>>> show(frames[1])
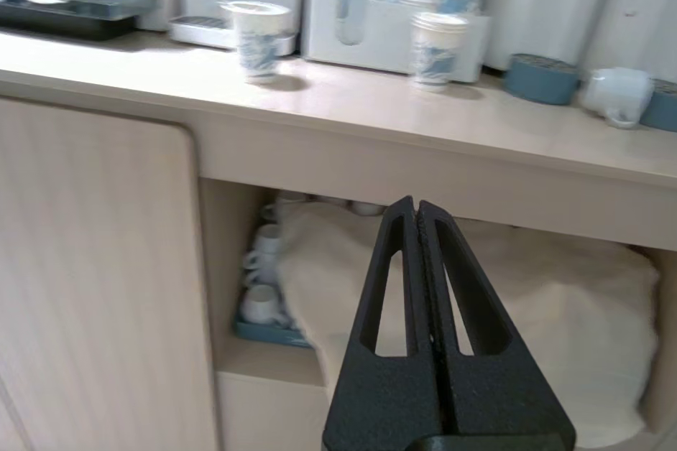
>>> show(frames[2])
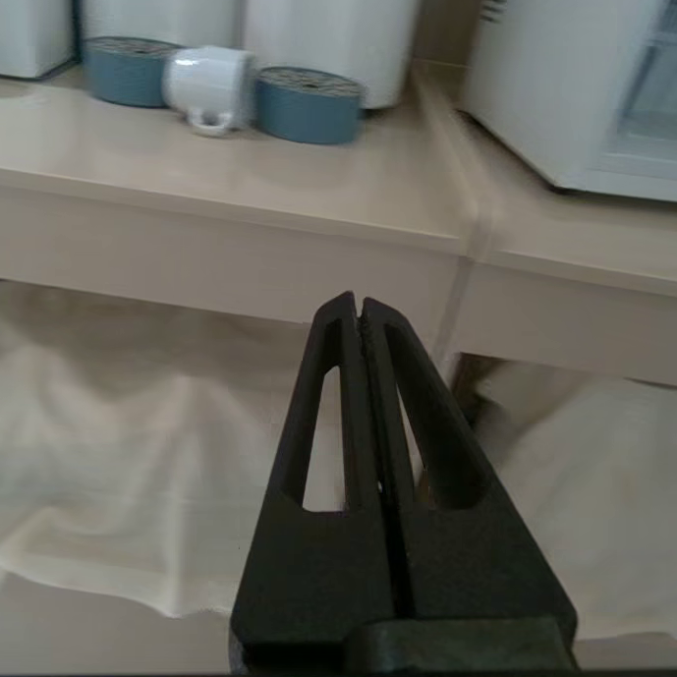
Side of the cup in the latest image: left.
